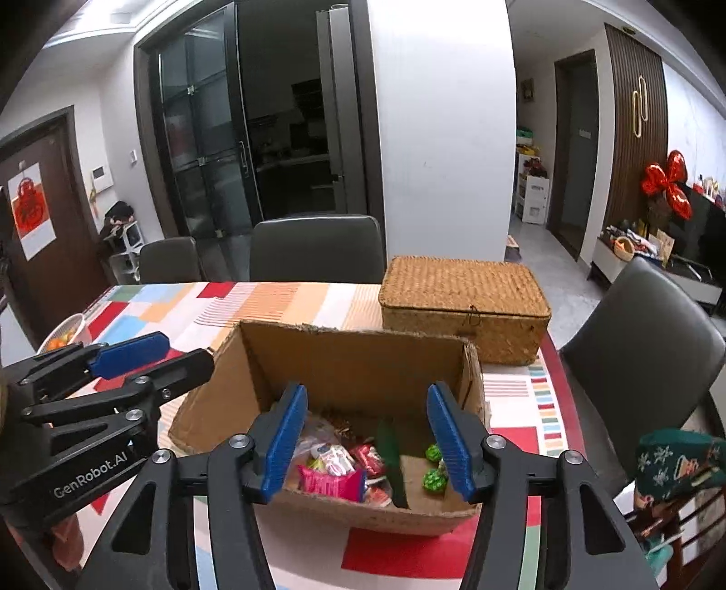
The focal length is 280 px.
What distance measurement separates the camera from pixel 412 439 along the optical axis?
29.9 cm

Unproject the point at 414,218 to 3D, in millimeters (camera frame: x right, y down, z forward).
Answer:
(216, -434, 1234)

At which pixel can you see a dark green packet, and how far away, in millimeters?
(391,459), 274 millimeters

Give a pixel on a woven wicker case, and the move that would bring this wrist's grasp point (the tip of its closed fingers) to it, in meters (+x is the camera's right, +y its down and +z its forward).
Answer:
(463, 304), offset (0.128, -0.047, 0.232)

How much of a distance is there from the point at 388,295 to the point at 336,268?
32.0 cm

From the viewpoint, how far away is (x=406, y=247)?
1.330 m

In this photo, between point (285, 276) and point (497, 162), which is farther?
point (497, 162)

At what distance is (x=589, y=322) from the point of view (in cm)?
54.6

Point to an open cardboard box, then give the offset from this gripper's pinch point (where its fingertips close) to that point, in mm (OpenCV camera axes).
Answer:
(354,359), offset (-13, 8, 137)

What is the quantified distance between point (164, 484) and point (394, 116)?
1261mm

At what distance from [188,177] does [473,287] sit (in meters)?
1.850

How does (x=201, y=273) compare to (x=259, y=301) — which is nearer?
(x=259, y=301)

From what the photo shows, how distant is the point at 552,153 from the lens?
7.500ft

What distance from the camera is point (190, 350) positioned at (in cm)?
46.3

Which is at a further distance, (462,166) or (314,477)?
(462,166)

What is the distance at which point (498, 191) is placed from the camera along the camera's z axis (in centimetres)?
106.9

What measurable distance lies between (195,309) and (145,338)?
52.1cm

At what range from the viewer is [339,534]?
220 mm

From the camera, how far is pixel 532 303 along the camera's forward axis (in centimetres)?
35.0

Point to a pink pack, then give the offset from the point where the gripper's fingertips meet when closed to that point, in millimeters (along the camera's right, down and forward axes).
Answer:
[331,481], offset (-36, 128, 107)

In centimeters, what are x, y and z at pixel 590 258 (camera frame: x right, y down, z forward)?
(192.6, -46.8, 181.3)
